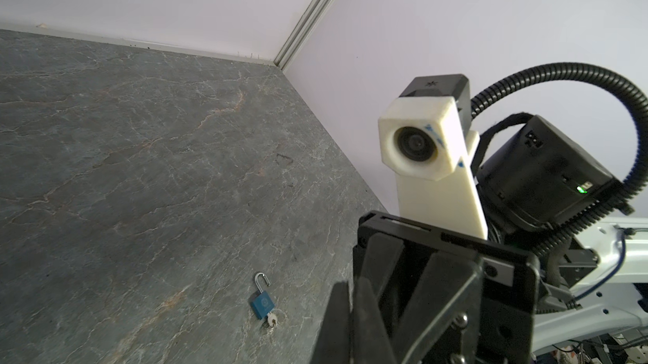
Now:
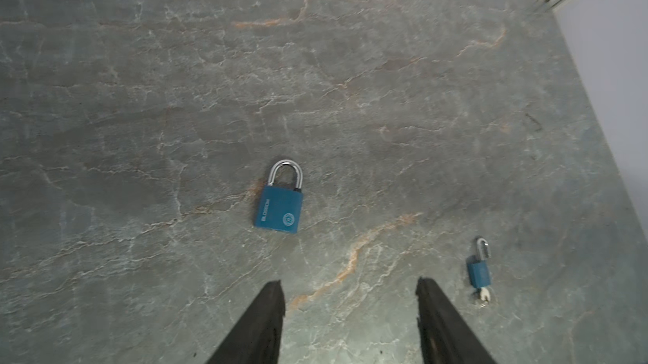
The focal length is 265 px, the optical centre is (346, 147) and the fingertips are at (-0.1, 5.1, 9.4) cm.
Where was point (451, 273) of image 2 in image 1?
[235, 321]
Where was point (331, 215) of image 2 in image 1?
[51, 358]
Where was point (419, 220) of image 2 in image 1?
[187, 294]
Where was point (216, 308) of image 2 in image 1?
out of view
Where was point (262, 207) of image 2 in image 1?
out of view
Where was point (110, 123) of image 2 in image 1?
out of view
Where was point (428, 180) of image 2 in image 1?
[189, 251]
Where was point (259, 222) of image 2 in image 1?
out of view
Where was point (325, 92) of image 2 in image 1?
[9, 219]
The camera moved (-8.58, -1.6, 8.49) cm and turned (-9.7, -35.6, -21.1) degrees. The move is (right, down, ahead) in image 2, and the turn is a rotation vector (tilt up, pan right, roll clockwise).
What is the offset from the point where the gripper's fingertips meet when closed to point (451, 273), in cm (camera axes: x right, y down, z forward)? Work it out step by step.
Same point in image 1: (235, 321)
Lens distortion: small
With the camera's turn undone = (235, 321) rotated by (9.7, 35.6, 21.1) degrees = (367, 235)
Shift in x = 367 - 451 = -84 px
Pixels from centre = 367 - 346 = 21 px
Depth = (focal length * move right - pixels from centre * move ahead) / shift = (265 * (-8.58) - 21 * 8.49) / (-84) = (-2273.7 - 178.29) / (-84) = -2451.99 / (-84) = 29.2 cm
Right of the camera ≈ 11.6 cm
Down from the camera ≈ 13.0 cm
From the fingertips = (right, down, depth) - fingertips = (11.6, 13.0, 29.2) - (-0.1, 5.1, 9.4) = (11.7, 7.9, 19.8) cm
Would the fingertips close on that exact spot? no
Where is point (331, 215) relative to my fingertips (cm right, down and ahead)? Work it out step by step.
Same point in image 1: (51, 358)
Lens distortion: small
With the camera's turn undone = (51, 358) rotated by (9.7, 35.6, 21.1) degrees = (269, 190)
Shift in x = 269 - 331 = -62 px
Pixels from centre = 269 - 346 = -77 px
Depth = (focal length * move right - pixels from centre * move ahead) / shift = (265 * (-8.58) - (-77) * 8.49) / (-62) = (-2273.7 - (-653.73)) / (-62) = -1619.97 / (-62) = 26.1 cm
Right of the camera ≈ -1.5 cm
Down from the camera ≈ 6.3 cm
From the fingertips = (right, down, depth) - fingertips = (-1.5, 6.3, 26.1) - (-0.1, 5.1, 9.4) = (-1.4, 1.2, 16.7) cm
Would the fingertips close on that exact spot? no
